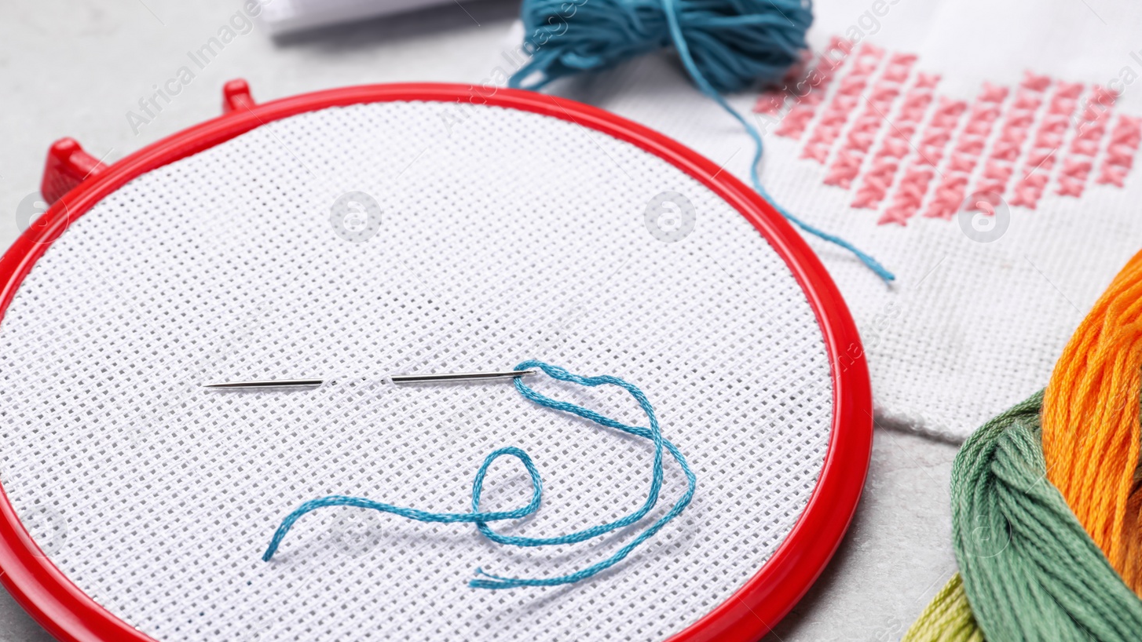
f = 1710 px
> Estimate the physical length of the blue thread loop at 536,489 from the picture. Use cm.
5.8 centimetres
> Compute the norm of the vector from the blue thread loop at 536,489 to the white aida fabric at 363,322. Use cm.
3.7 centimetres
